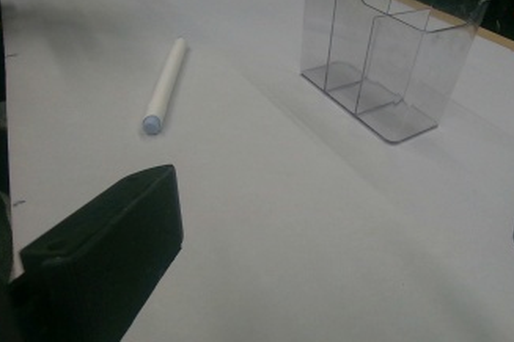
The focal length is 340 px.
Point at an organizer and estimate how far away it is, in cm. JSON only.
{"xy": [392, 22], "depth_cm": 21.2}
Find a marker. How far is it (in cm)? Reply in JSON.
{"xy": [153, 121], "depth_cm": 23.1}
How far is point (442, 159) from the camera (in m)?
0.248
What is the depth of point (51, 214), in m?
0.176
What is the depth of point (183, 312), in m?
0.146
